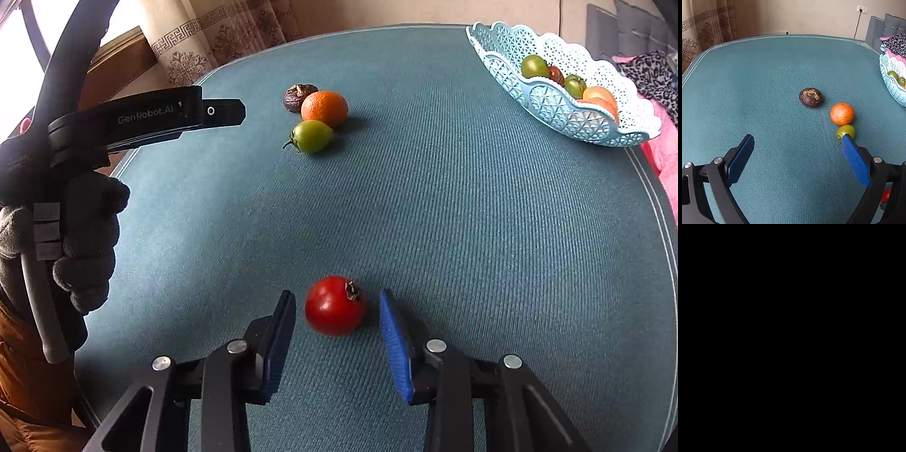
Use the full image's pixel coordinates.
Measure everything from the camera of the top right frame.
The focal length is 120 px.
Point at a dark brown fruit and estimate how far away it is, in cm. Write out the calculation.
Pixel: (810, 97)
Edge pixels: (798, 97), (822, 97)
Size in pixels = 822 - 798 = 24 px
Real size ≈ 4.0 cm
Depth = focal length · real size / size in pixels = 120 · 4.0 / 24 = 20.0 cm
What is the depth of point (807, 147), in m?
0.164
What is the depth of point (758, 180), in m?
0.129
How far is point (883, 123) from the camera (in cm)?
19.1
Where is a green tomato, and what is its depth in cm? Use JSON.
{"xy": [846, 131], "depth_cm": 15.7}
